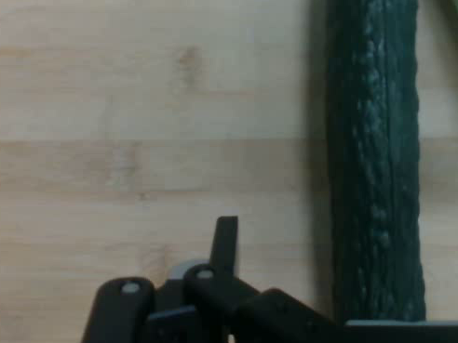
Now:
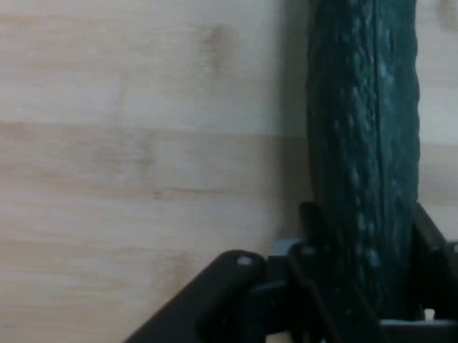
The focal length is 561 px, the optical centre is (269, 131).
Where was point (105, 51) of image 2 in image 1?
[93, 75]
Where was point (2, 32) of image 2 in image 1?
[1, 63]
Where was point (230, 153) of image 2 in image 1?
[205, 157]
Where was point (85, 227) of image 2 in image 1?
[82, 227]
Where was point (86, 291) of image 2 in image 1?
[85, 282]
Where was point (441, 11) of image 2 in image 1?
hidden
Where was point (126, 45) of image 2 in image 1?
[110, 68]
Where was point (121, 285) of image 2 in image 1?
[116, 276]
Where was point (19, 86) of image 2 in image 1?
[18, 109]
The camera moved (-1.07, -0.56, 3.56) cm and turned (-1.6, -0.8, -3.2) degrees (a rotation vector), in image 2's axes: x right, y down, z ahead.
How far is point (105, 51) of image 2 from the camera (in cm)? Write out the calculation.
Match in image 1: (93, 75)
Lens distortion: small
Corrected for the turn = (93, 75) rotated by (1.6, 0.8, 3.2) degrees = (105, 50)
Parallax in y = 50 − 51 = -1 px, too small to triangulate
Estimated depth ≈ 23.5 cm
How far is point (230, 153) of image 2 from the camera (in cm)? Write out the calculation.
Match in image 1: (205, 157)
Lens distortion: small
Corrected for the turn = (205, 157) rotated by (1.6, 0.8, 3.2) degrees = (212, 138)
Parallax in x = 212 − 230 = -18 px
Pixels from centre = 212 − 269 = -57 px
Depth = (focal length × move right − pixels from centre × move ahead) / parallax = (561 × (-1.07) − (-57) × 3.56) / (-18) = (-600.27 − (-202.92)) / (-18) = -397.35 / (-18) = 22.1 cm
